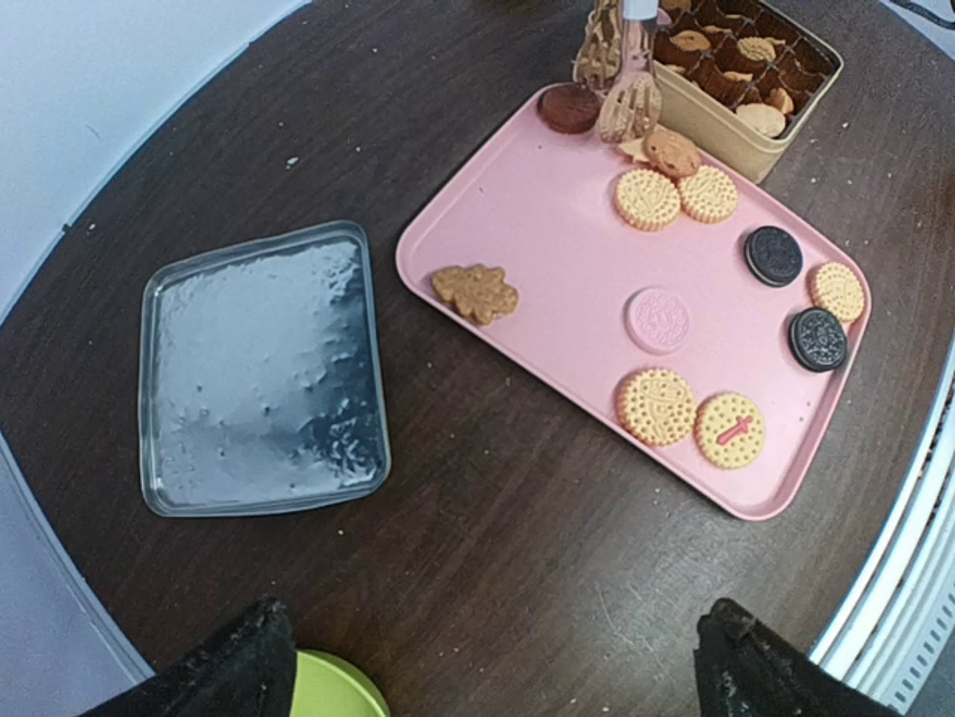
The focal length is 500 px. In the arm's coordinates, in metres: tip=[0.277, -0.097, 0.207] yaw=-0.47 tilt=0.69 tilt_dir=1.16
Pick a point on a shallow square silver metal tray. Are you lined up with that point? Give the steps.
Shallow square silver metal tray: pixel (261, 366)
Where the gripper would land if lowered straight down: (510, 552)
Error right in the image ≈ -0.166 m
Error up in the image ≈ 0.112 m
Image right, in the arm's axes = (cos(yaw), sin(yaw)) = (cos(-0.47), sin(-0.47)) = (0.892, -0.453)
Image up, in the arm's axes = (-sin(yaw), cos(yaw)) = (0.453, 0.892)
Move = error right × image right + error up × image up = -0.166 × (0.892, -0.453) + 0.112 × (0.453, 0.892) = (-0.097, 0.175) m
Target = tip + move = (0.277, -0.097) + (-0.097, 0.175) = (0.180, 0.078) m
Distance to move = √((-0.097)² + 0.175²) = 0.200 m
Lined up (within 0.02 m)? 0.200 ≥ 0.02, so no
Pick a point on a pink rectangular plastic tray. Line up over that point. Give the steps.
Pink rectangular plastic tray: pixel (552, 254)
Where the gripper would land if lowered straight down: (510, 552)
Error right in the image ≈ 0.027 m
Error up in the image ≈ 0.189 m
Image right, in the arm's axes = (cos(yaw), sin(yaw)) = (cos(-0.47), sin(-0.47)) = (0.892, -0.453)
Image up, in the arm's axes = (-sin(yaw), cos(yaw)) = (0.453, 0.892)
Move = error right × image right + error up × image up = 0.027 × (0.892, -0.453) + 0.189 × (0.453, 0.892) = (0.110, 0.156) m
Target = tip + move = (0.277, -0.097) + (0.110, 0.156) = (0.387, 0.059) m
Distance to move = √(0.110² + 0.156²) = 0.191 m
Lined up to begin with (within 0.02 m)? 0.191 ≥ 0.02, so no
